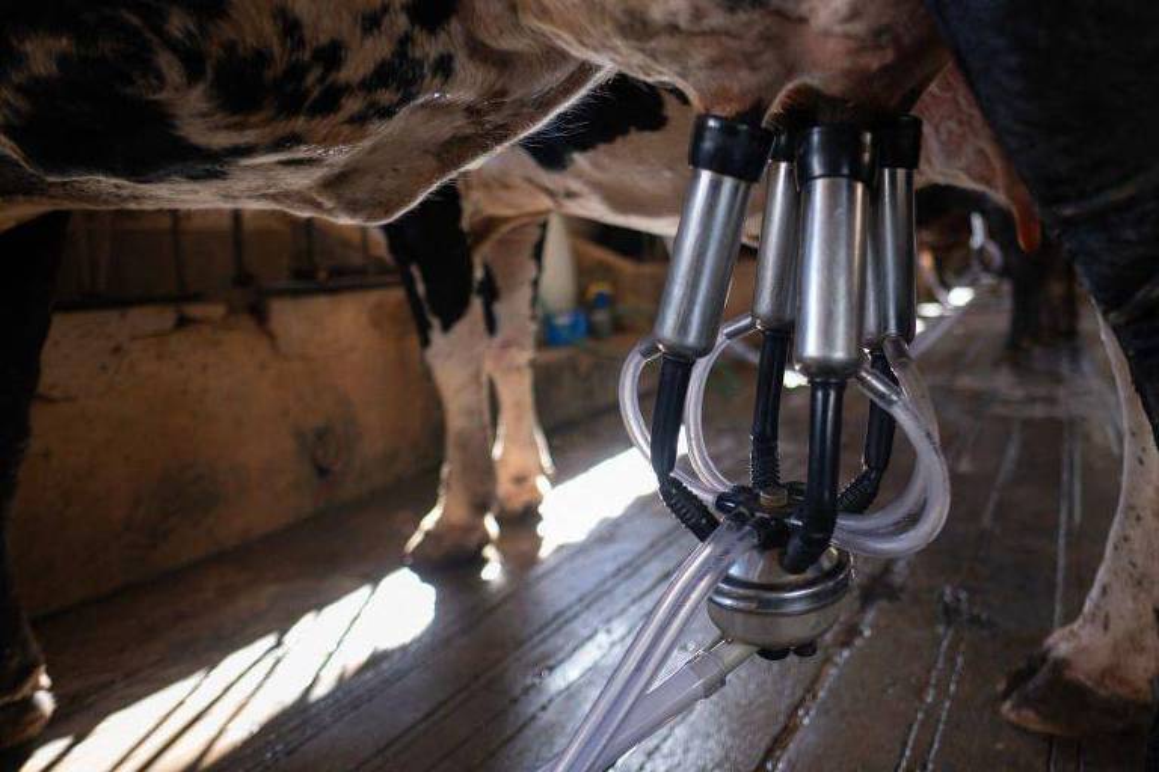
Query: Estimate the real-world distance between the surface at (x=196, y=113) and the black rubber connector at pixel (x=818, y=478).
Result: 50.1 centimetres.
Query: Estimate the real-world distance between the surface at (x=1149, y=235) and the metal pipe at pixel (x=833, y=249).
Result: 17.5 centimetres.
Query: Estimate the real-world distance between the surface at (x=1097, y=136) and the surface at (x=716, y=162).
Result: 22.3 centimetres.
Query: distance from camera to the black rubber connector at pixel (x=818, y=478)?
Result: 70.2 centimetres.
